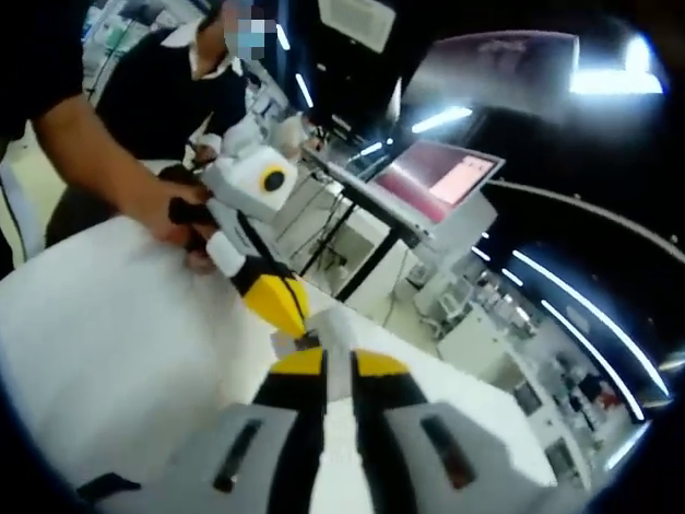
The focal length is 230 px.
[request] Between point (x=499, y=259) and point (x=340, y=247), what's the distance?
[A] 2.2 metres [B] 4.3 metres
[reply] B
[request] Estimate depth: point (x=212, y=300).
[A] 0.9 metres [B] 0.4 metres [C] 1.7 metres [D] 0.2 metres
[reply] D
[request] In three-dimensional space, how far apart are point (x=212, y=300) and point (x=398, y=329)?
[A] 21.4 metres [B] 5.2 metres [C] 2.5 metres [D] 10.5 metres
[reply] C
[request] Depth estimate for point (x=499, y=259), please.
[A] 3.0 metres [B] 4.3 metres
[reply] B
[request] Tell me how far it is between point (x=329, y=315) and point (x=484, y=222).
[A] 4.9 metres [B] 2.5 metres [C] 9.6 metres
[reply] A
